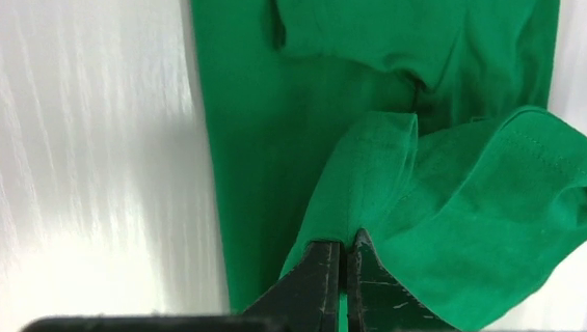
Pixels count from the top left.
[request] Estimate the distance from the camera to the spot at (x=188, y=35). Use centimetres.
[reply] 16.6 cm.
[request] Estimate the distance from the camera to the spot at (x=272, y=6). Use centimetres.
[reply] 17.4 cm.
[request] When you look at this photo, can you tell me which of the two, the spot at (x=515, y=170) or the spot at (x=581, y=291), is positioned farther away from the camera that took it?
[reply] The spot at (x=581, y=291).
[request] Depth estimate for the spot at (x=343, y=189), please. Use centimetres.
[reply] 14.4 cm.
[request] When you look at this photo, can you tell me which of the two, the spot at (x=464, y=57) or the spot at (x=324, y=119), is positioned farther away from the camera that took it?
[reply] The spot at (x=464, y=57).
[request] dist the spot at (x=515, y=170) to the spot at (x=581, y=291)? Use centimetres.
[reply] 31.7 cm.
